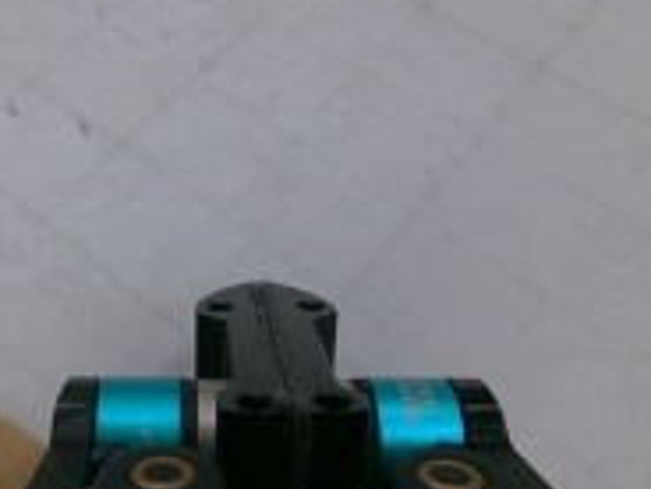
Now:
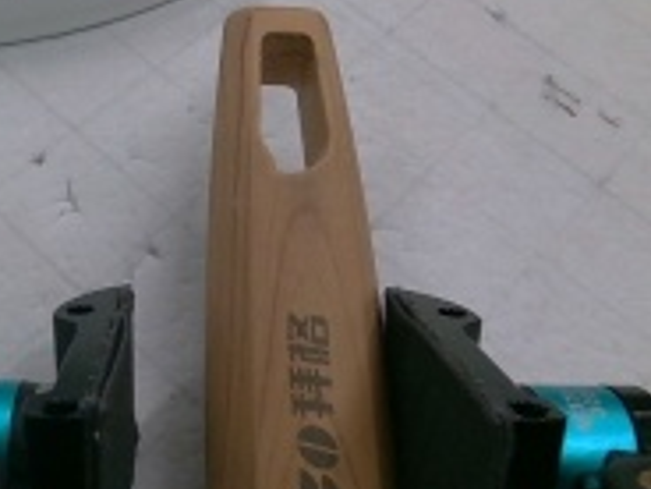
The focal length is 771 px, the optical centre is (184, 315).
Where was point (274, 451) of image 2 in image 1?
moved
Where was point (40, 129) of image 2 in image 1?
out of view
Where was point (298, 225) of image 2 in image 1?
moved
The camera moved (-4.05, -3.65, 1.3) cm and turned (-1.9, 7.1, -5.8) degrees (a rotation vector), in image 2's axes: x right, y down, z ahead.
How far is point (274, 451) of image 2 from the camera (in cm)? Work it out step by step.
Match in image 1: it moved, so can't triangulate
Depth: about 8.8 cm
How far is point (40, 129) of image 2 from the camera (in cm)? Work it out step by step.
Match in image 1: out of view, so can't triangulate
Depth: about 13.3 cm
